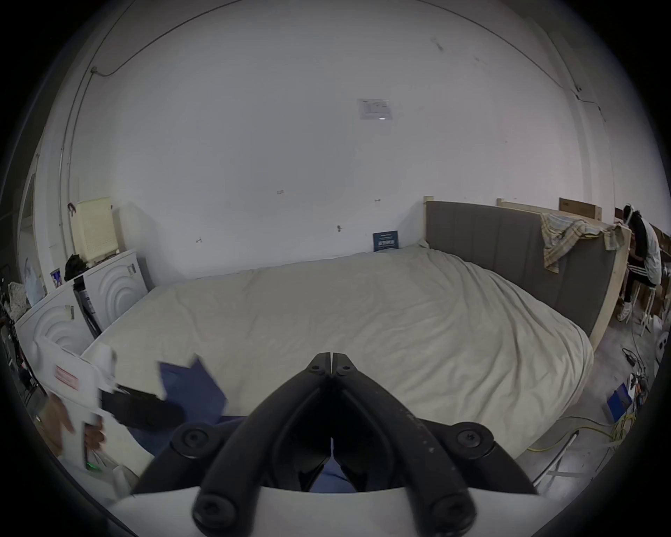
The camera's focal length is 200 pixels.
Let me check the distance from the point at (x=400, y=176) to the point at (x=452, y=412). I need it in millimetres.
1296mm
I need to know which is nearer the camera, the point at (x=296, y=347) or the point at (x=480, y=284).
the point at (x=296, y=347)
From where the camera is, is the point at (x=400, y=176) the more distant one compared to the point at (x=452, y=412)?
yes
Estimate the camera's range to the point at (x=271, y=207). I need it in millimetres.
1173mm
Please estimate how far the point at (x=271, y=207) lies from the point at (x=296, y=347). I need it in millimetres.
948mm
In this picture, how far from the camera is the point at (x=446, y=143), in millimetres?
1123mm
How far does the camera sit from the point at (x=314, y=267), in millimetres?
1098mm
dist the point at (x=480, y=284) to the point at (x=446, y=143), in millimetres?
1142mm
